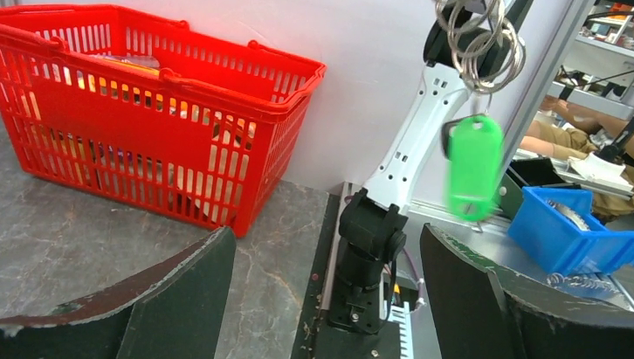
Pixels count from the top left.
Of the spot at pixel 427,131 and the spot at pixel 326,94, the more remote from the camera is the spot at pixel 326,94.
Of the spot at pixel 320,28 and the spot at pixel 438,82, the more remote from the camera is the spot at pixel 320,28.
Of the spot at pixel 129,220 and the spot at pixel 419,44, the more remote from the camera is the spot at pixel 419,44.
The distance separating the spot at pixel 326,94 and the spot at pixel 129,220 is roughly 42cm.
From the spot at pixel 406,285 to the spot at pixel 427,131 it is 26cm.
